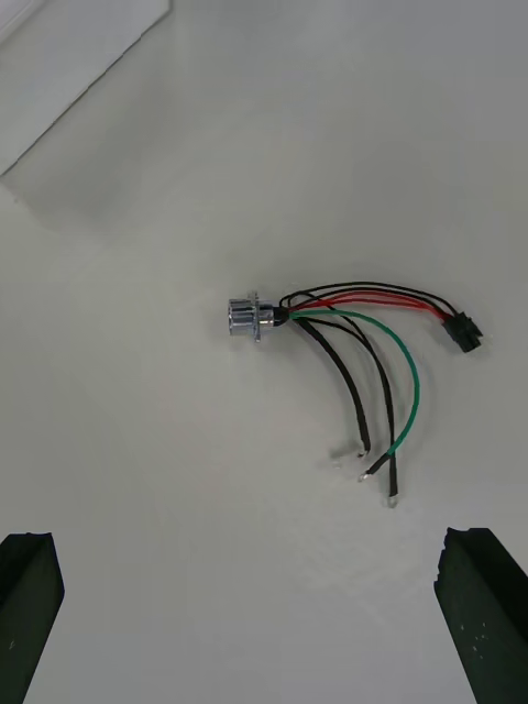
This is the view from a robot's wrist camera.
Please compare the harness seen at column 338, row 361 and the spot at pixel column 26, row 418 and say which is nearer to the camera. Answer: harness seen at column 338, row 361
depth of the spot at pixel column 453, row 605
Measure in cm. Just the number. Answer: 10.1
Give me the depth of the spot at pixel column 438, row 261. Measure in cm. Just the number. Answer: 30.3
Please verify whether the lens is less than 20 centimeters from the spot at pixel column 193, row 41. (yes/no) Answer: no
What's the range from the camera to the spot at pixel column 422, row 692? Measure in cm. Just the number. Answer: 26.7
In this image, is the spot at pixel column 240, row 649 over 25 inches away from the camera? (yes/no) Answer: no
